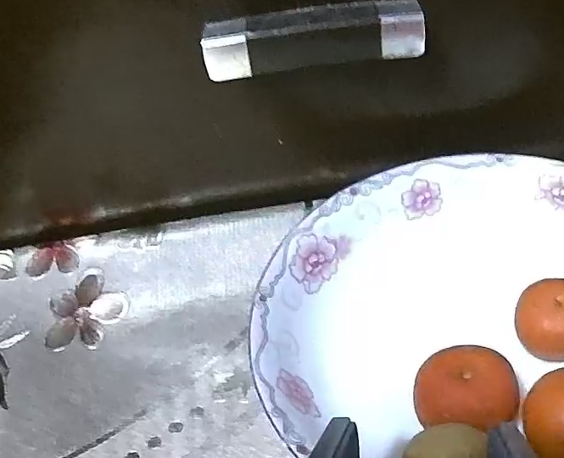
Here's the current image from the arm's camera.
How far off is the point at 545,125 from whoever took this picture (metres)?
0.287 metres.
What's the depth of the point at 472,133 in this frame (metres)?
0.289 metres.
Can you tell how far the point at 516,125 is from the camera (metres)?
0.287 metres.
